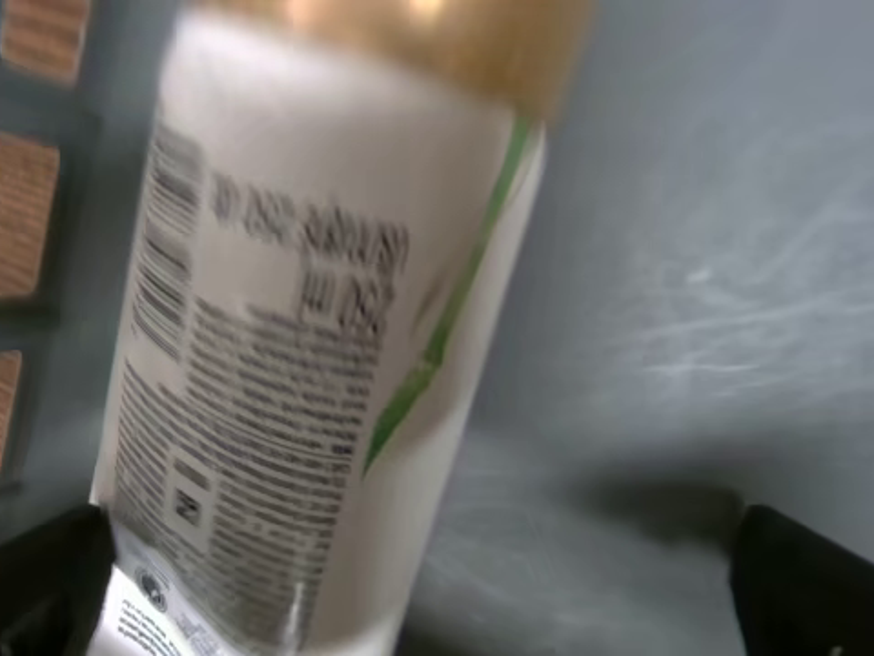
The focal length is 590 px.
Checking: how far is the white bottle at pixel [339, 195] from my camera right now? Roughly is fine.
It's 7 cm away.
